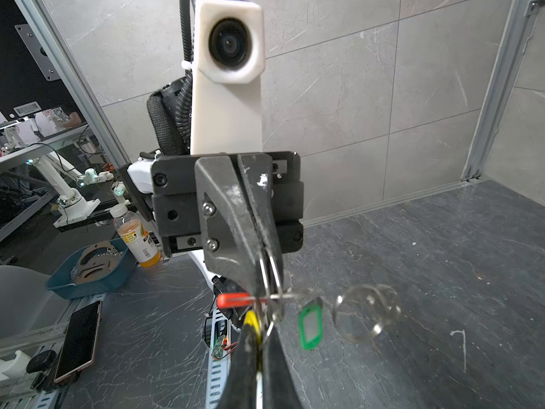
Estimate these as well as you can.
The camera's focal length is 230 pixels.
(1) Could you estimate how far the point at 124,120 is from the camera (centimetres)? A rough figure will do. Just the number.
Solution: 55
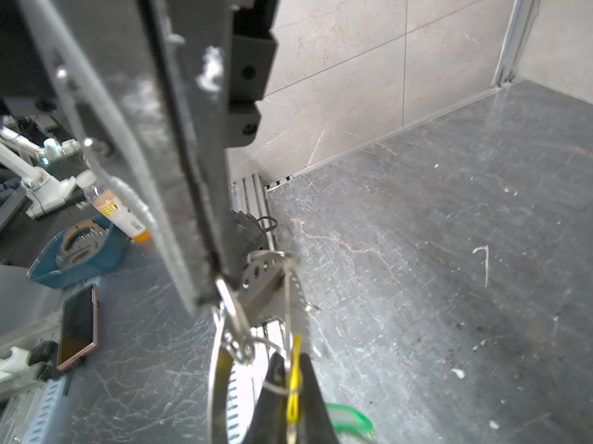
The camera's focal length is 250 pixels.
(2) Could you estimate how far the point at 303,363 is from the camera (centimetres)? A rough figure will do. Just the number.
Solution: 8
